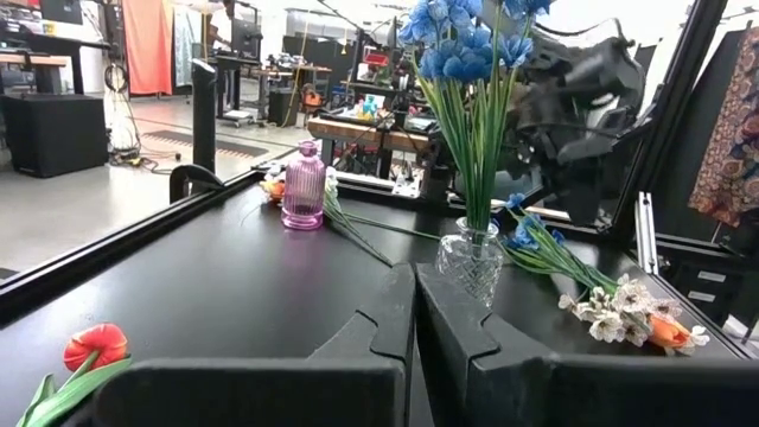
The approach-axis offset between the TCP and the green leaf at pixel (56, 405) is 8.5 centimetres.
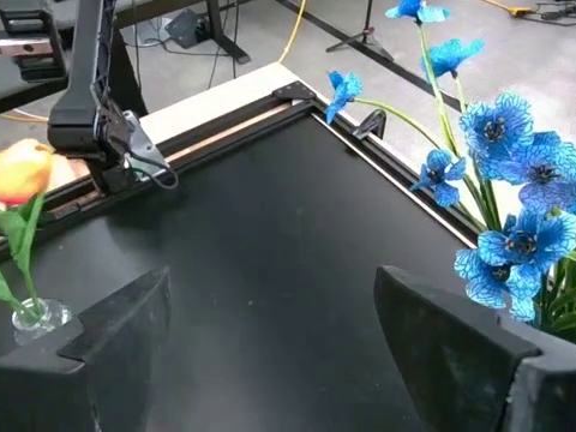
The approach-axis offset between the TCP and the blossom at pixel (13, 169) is 13.7 centimetres.
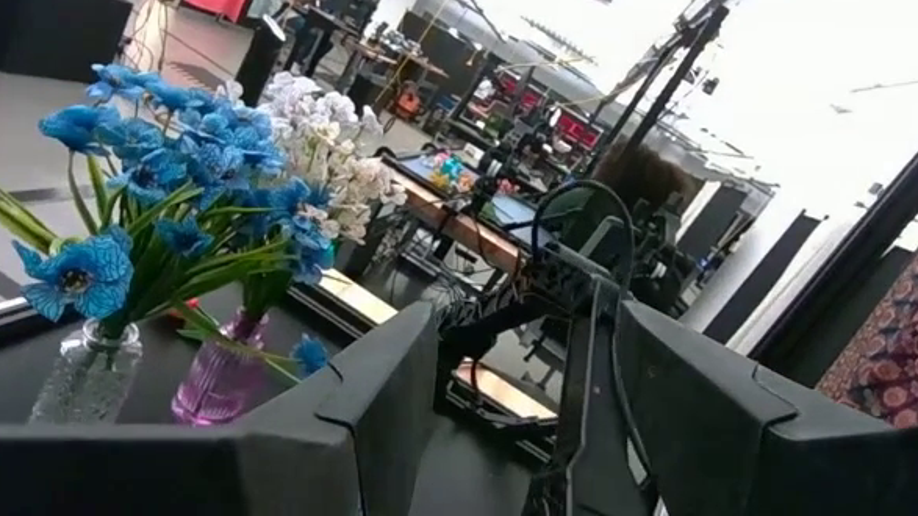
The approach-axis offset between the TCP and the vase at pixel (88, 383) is 20.9 centimetres.
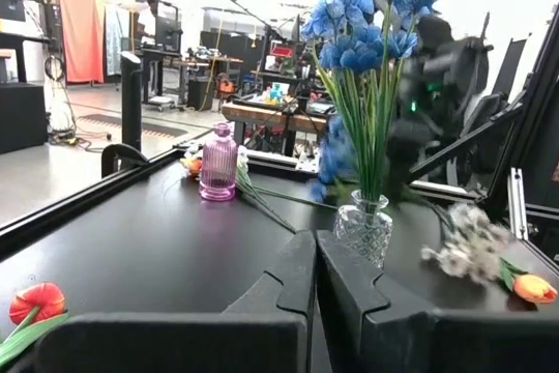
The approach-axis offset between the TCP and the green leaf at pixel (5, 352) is 8.6 centimetres.
